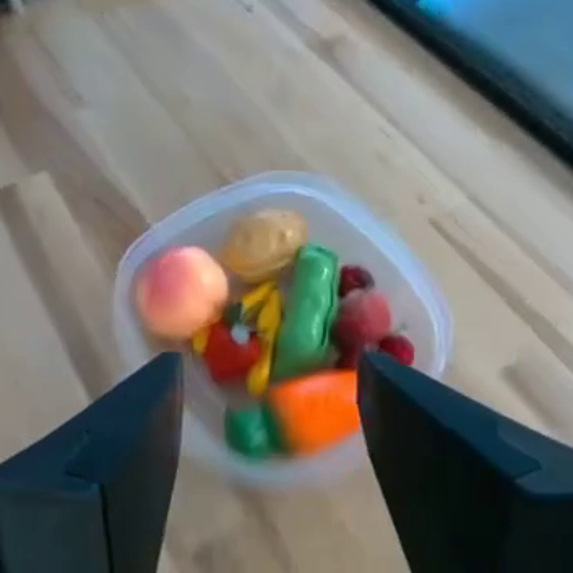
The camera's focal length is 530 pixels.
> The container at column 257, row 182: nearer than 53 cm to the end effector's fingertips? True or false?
true
